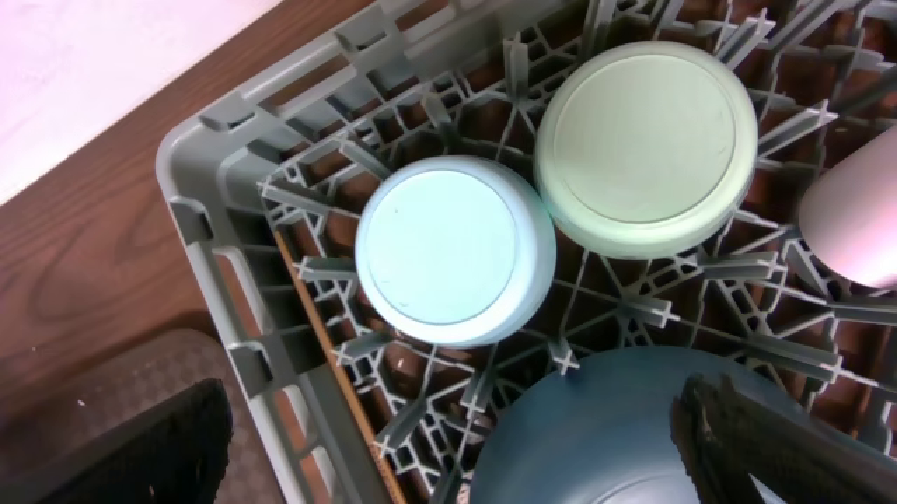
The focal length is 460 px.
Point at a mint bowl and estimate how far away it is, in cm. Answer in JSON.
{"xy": [645, 140], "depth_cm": 21.6}
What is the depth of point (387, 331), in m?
0.33
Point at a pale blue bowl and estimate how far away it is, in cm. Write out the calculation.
Position in the image: (452, 252)
Edge pixels: (355, 252), (555, 252)
Size in the image = 555 - 355 = 200 px
Actual size ≈ 10.7 cm
Depth = focal length * actual size / size in the image = 460 * 10.7 / 200 = 24.6 cm
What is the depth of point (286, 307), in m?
0.32
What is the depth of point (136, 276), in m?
0.38
